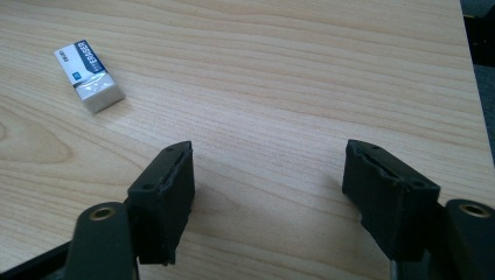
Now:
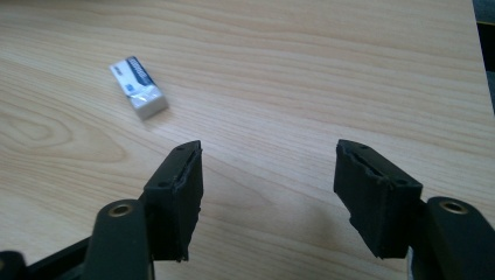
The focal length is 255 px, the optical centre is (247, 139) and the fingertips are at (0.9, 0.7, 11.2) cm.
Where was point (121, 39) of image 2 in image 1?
[74, 21]
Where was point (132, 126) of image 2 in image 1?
[81, 121]
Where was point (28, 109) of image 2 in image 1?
out of view
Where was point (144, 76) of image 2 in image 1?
[94, 62]
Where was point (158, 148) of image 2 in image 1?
[110, 146]
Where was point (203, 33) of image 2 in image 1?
[168, 15]
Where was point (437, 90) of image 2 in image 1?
[421, 77]
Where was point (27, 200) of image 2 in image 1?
out of view
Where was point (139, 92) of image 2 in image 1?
[87, 81]
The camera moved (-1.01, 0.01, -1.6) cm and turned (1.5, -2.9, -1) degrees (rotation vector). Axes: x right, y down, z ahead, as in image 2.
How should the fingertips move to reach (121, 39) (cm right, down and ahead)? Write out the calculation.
Same point in image 1: (74, 21)
Lens distortion: small
With the camera's turn undone = (74, 21) rotated by (-1.5, 2.9, 1) degrees = (96, 30)
Parallax in x = 96 - 121 = -25 px
Pixels from centre = 96 - 247 = -151 px
Depth = (focal length * move right - pixels from centre * move ahead) / parallax = (255 * (-1.01) - (-151) * (-1.6)) / (-25) = (-257.55 - 241.6) / (-25) = -499.15 / (-25) = 20.0 cm
Right of the camera ~ -9.9 cm
Down from the camera ~ -8.0 cm
From the fingertips = (right, down, depth) - fingertips = (-9.9, -8.0, 20.0) - (0.9, 0.7, 11.2) = (-10.8, -8.7, 8.8) cm
Would closing now pinch that exact spot? no
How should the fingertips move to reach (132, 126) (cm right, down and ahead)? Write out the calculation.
Same point in image 1: (81, 121)
Lens distortion: small
With the camera's turn undone = (81, 121) rotated by (-1.5, 2.9, 1) degrees = (99, 125)
Parallax in x = 99 - 132 = -33 px
Pixels from centre = 99 - 247 = -148 px
Depth = (focal length * move right - pixels from centre * move ahead) / parallax = (255 * (-1.01) - (-148) * (-1.6)) / (-33) = (-257.55 - 236.8) / (-33) = -494.35 / (-33) = 15.0 cm
Right of the camera = (x - centre x) * depth / focal length = (132 - 247) * 15.0 / 255 = -6.8 cm
Down from the camera = (y - centre y) * depth / focal length = (126 - 139) * 15.0 / 255 = -0.8 cm
From the fingertips = (right, down, depth) - fingertips = (-6.8, -0.8, 15.0) - (0.9, 0.7, 11.2) = (-7.7, -1.5, 3.8) cm
Would closing now pinch that exact spot? no
